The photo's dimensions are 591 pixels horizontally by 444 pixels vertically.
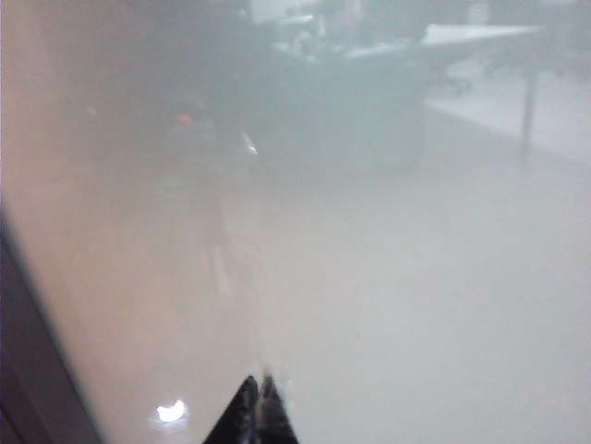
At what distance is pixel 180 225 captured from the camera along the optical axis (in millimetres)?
326

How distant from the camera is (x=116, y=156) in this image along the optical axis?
30.2 centimetres

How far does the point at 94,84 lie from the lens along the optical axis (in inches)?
11.05

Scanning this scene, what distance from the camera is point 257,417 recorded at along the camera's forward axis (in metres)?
0.084

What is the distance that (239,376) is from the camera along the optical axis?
1.300ft

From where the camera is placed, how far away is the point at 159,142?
29.8cm

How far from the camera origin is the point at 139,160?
0.994 feet

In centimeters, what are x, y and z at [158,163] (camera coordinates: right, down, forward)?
(-10.3, -4.1, 30.4)

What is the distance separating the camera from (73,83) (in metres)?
0.280

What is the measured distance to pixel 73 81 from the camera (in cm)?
28.0
